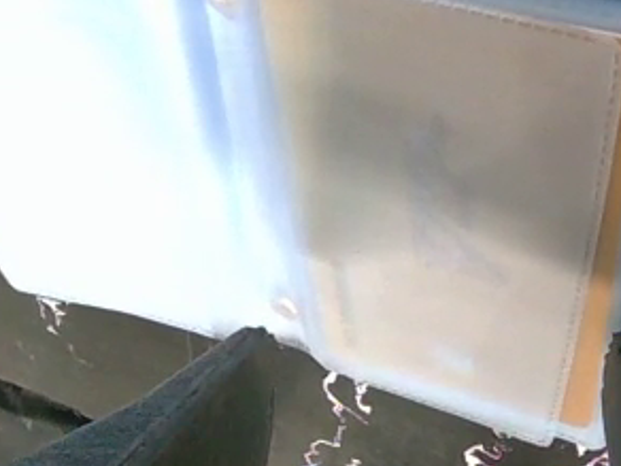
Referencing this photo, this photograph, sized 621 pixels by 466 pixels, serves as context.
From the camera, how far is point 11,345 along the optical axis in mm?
276

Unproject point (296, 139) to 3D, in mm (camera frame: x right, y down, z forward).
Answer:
(-2, -15, 149)

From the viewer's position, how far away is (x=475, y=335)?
162 millimetres

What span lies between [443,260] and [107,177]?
2.65 inches

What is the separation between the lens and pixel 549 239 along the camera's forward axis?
0.138 m

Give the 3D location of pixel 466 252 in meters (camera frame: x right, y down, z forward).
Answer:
(0.026, 0.003, 0.148)

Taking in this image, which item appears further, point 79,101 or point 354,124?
point 79,101

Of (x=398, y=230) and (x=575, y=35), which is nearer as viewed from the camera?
(x=575, y=35)

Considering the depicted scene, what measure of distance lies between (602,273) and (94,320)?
0.145m

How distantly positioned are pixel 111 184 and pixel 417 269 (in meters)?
0.062

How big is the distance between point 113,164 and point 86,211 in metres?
0.019

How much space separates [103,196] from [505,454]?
0.102m

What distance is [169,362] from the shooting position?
9.54 inches

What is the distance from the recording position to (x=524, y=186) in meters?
0.133

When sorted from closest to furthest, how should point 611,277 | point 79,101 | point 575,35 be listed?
point 575,35, point 611,277, point 79,101

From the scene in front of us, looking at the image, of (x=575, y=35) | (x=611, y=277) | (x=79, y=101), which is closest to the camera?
(x=575, y=35)

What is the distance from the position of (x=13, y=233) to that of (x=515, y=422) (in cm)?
11.5

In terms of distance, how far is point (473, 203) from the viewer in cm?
14.0

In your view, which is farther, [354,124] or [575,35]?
[354,124]

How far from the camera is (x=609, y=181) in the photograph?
12.6 centimetres

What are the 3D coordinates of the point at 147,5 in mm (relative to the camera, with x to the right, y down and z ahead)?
(-24, -34, 144)

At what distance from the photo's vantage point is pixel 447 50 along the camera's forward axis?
12.4 centimetres

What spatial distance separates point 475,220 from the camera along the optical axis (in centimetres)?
14.2
